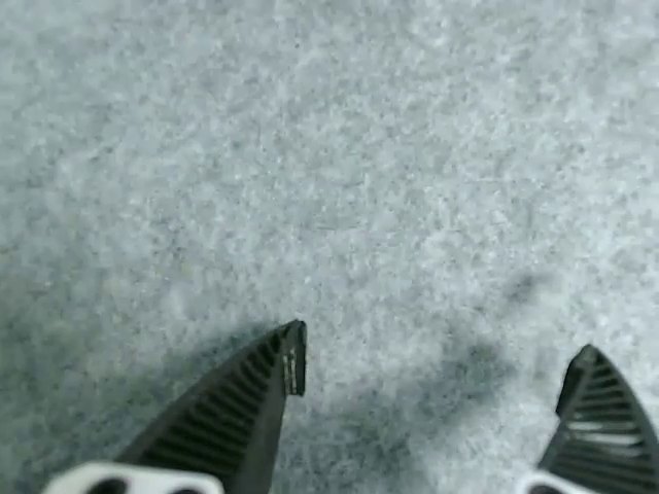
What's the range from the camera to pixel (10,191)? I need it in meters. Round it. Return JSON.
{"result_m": 0.15}
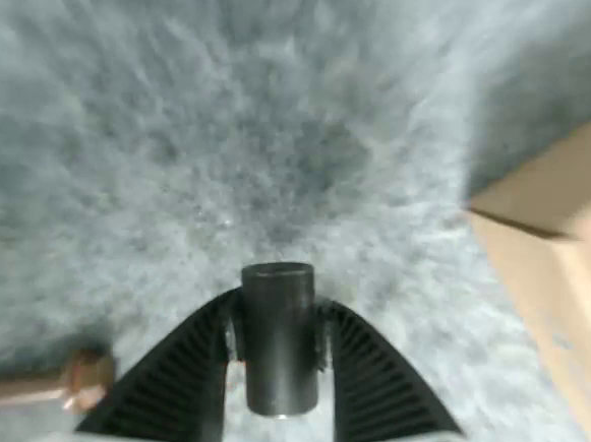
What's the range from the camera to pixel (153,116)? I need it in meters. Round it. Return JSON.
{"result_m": 0.14}
